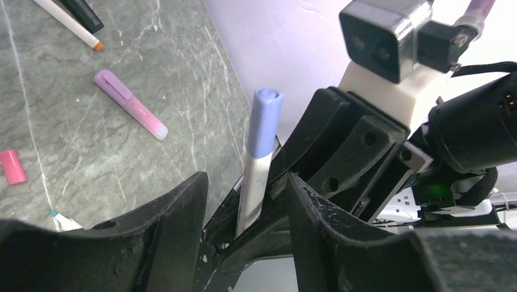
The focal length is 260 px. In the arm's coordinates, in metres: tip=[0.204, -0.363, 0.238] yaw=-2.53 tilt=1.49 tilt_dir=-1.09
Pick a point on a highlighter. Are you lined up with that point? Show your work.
Highlighter: at (106, 80)
Going straight down, the gripper lands at: (53, 226)
Error right in the picture ≈ -0.013 m, after correcting for the viewing angle (in raw pixels, the point is right of the landing spot)
Error up in the picture ≈ 0.171 m
Picture right, in the arm's axes = (cos(yaw), sin(yaw)) = (cos(-2.53), sin(-2.53)) = (-0.819, -0.574)
Picture up, in the arm's axes = (-sin(yaw), cos(yaw)) = (0.574, -0.819)
Move = error right * picture right + error up * picture up = -0.013 * (-0.819, -0.574) + 0.171 * (0.574, -0.819) = (0.109, -0.133) m
New position = tip + move = (0.204, -0.363) + (0.109, -0.133) = (0.313, -0.496) m
Length of the move = sqrt(0.109^2 + (-0.133)^2) = 0.172 m
Lined up (within 0.02 m)? 0.172 >= 0.02, so no
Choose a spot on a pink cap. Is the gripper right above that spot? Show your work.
Pink cap: at (15, 173)
Going straight down, the gripper lands at: (53, 226)
Error right in the picture ≈ -0.048 m
Error up in the picture ≈ 0.036 m
Picture right, in the arm's axes = (cos(yaw), sin(yaw)) = (cos(-2.53), sin(-2.53)) = (-0.819, -0.574)
Picture up, in the arm's axes = (-sin(yaw), cos(yaw)) = (0.574, -0.819)
Move = error right * picture right + error up * picture up = -0.048 * (-0.819, -0.574) + 0.036 * (0.574, -0.819) = (0.060, -0.002) m
New position = tip + move = (0.204, -0.363) + (0.060, -0.002) = (0.264, -0.365) m
Length of the move = sqrt(0.060^2 + (-0.002)^2) = 0.060 m
Lined up (within 0.02 m)? 0.060 >= 0.02, so no
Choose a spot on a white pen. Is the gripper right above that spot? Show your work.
White pen: at (67, 24)
Going straight down, the gripper lands at: (53, 226)
Error right in the picture ≈ -0.073 m, after correcting for the viewing angle (in raw pixels, the point is right of the landing spot)
Error up in the picture ≈ 0.217 m
Picture right, in the arm's axes = (cos(yaw), sin(yaw)) = (cos(-2.53), sin(-2.53)) = (-0.819, -0.574)
Picture up, in the arm's axes = (-sin(yaw), cos(yaw)) = (0.574, -0.819)
Move = error right * picture right + error up * picture up = -0.073 * (-0.819, -0.574) + 0.217 * (0.574, -0.819) = (0.184, -0.136) m
New position = tip + move = (0.204, -0.363) + (0.184, -0.136) = (0.388, -0.499) m
Length of the move = sqrt(0.184^2 + (-0.136)^2) = 0.229 m
Lined up (within 0.02 m)? 0.229 >= 0.02, so no
